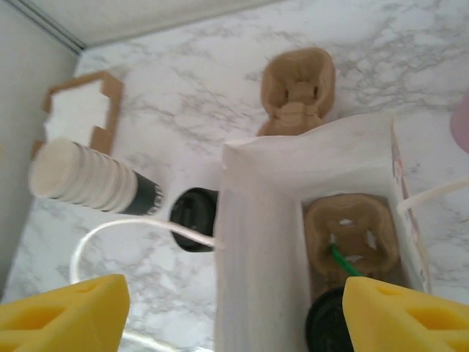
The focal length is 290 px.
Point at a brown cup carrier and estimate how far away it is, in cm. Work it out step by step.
Pixel: (298, 80)
Opposite edges: (261, 91), (333, 91)
Size in the image = 333 - 261 = 72 px
Actual size ~ 10.6 cm
Depth = focal length * actual size / size in the image = 290 * 10.6 / 72 = 42.7 cm
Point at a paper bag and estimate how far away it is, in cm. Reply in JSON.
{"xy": [274, 176], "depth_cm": 27.6}
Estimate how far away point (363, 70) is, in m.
0.462
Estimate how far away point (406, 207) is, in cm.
14.9
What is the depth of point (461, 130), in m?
0.357
